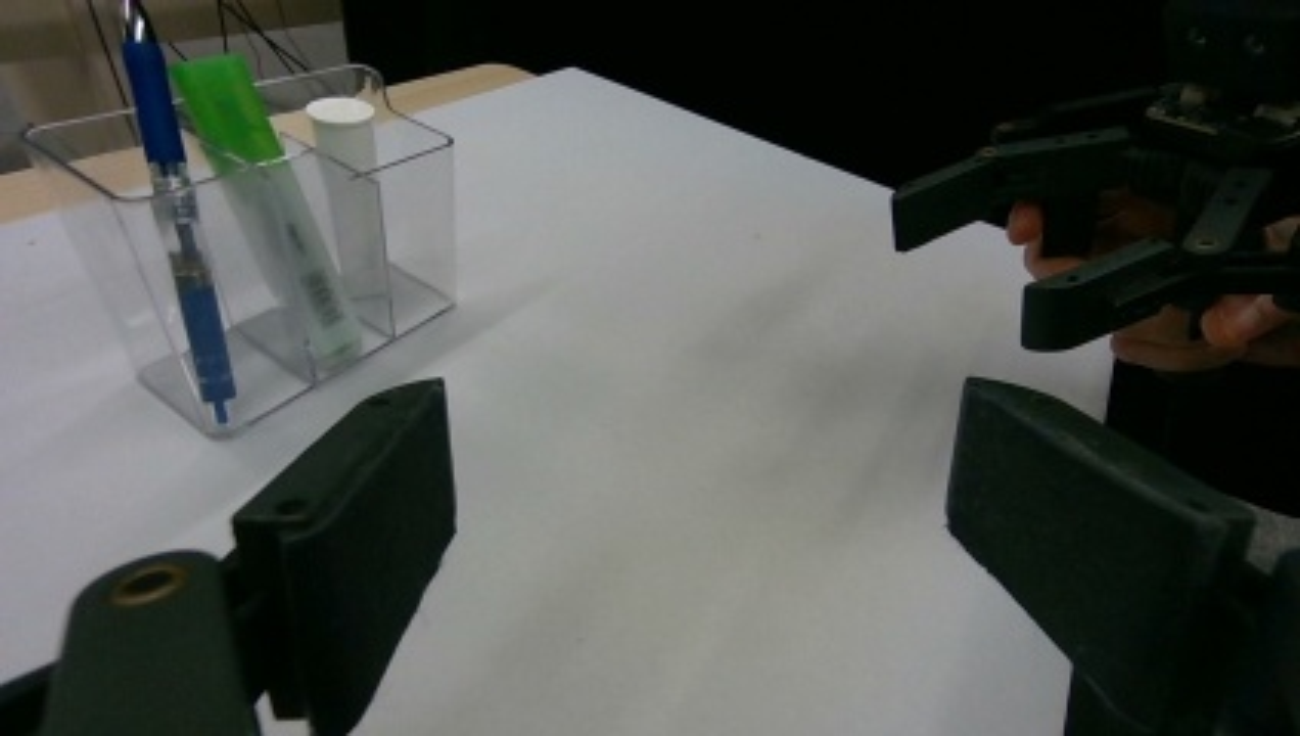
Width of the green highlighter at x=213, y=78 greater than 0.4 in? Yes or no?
Yes.

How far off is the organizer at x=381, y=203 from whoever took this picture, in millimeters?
Approx. 261 mm.

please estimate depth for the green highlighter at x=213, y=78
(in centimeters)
Approx. 23.3 cm.

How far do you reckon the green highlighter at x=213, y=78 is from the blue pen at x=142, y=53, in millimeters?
Approx. 20 mm.

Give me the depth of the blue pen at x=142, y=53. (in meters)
Approx. 0.219 m.

